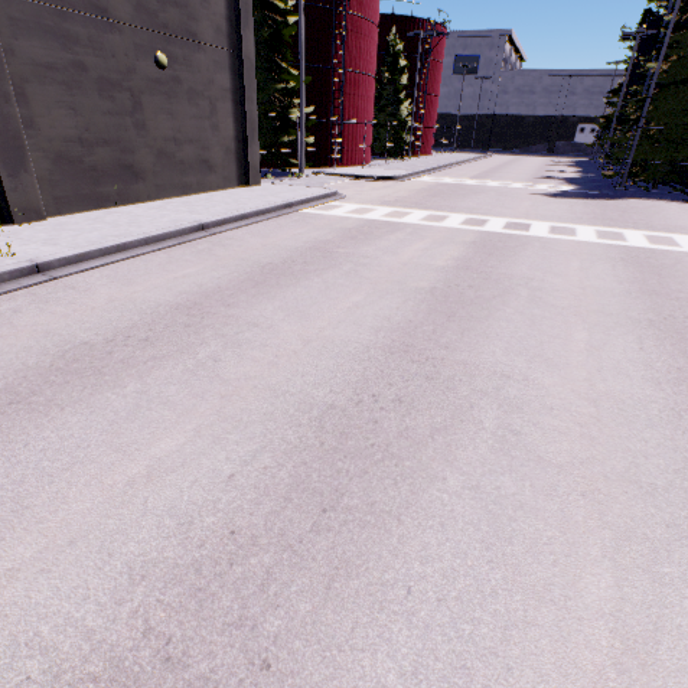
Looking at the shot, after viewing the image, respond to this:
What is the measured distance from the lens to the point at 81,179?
45.8 feet

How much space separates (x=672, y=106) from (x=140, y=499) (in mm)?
31561

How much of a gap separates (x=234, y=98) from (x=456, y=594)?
832 inches

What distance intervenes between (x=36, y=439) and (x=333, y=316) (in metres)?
4.57

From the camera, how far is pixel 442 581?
306 cm

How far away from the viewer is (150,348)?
6317 mm

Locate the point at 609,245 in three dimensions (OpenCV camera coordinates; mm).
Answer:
(7582, -2734, 13675)

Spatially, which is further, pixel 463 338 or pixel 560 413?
pixel 463 338

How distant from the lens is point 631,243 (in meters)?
14.2

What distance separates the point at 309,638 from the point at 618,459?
3435 mm

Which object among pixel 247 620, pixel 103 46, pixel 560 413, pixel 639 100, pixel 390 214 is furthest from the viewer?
pixel 639 100

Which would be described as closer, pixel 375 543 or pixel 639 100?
pixel 375 543

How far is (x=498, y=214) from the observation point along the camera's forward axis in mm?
18430

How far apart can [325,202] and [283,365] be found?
14693 mm

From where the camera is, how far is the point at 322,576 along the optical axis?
120 inches

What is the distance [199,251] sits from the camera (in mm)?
11391

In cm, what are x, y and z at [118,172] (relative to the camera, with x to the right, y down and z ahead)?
(-715, -537, 1513)

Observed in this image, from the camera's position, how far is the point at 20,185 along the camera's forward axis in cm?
1213

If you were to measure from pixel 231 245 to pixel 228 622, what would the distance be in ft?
34.3

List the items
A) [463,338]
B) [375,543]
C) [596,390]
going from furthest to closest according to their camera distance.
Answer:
1. [463,338]
2. [596,390]
3. [375,543]

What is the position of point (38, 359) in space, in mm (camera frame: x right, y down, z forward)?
(-3936, 223, 5876)

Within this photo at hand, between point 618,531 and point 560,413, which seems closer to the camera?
point 618,531

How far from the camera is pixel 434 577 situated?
309 centimetres
